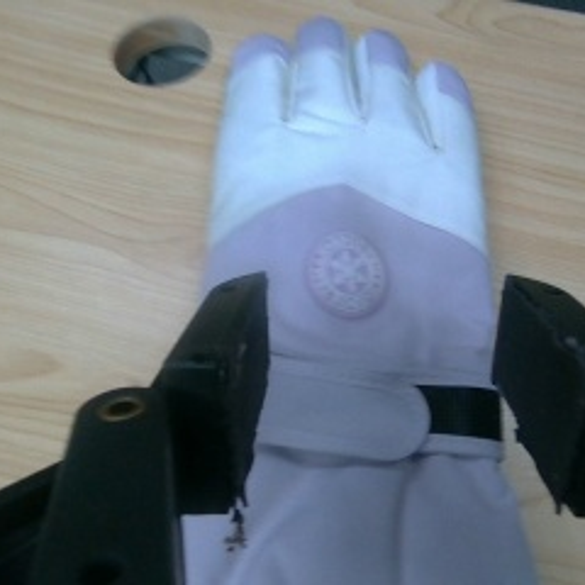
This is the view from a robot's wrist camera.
<question>Trimming one side off the image so that the palm-up glove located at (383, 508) stays in, which side goes, the right or left?
[1] left
[2] right</question>
<answer>[1] left</answer>
<question>If the camera swivels sideways, in which direction, right or left, does the palm-up glove get centred before it is lost?
[1] right
[2] left</question>
<answer>[1] right</answer>
<question>In a y-up frame laid over the photo, is the y component of the offset vector from the round embossed badge toward the palm-up glove positive or negative?
[1] negative
[2] positive</question>
<answer>[1] negative</answer>
